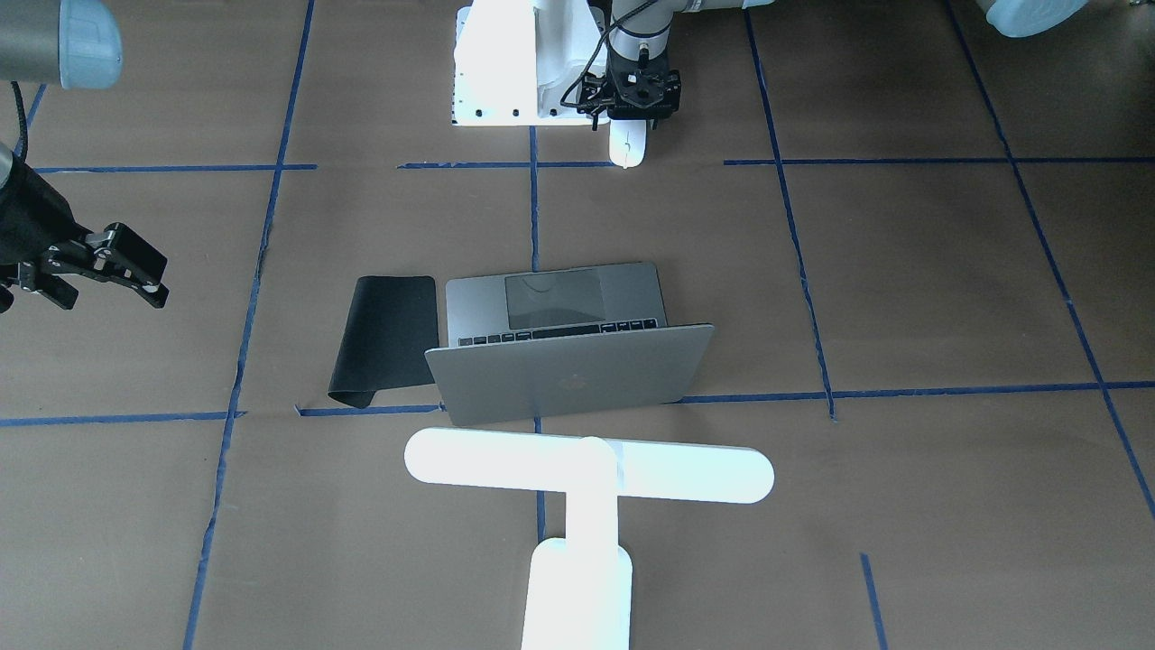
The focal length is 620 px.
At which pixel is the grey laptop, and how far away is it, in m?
(561, 345), 0.653 m
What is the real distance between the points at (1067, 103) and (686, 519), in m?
1.032
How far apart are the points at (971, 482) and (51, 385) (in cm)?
120.8
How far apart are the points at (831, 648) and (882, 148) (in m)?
0.780
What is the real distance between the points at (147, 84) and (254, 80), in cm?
16.6
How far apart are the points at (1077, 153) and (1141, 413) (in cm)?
46.6
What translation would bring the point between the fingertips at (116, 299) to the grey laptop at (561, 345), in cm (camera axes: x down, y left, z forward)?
4.6, -43.2, 4.6
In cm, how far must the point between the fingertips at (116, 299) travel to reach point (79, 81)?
19.8
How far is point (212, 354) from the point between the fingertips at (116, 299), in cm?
25.1
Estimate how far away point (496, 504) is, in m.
0.781
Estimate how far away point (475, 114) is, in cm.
101.4
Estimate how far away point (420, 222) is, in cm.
94.6
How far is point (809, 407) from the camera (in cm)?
85.1
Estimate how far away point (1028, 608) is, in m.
0.755
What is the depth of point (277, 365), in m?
0.843
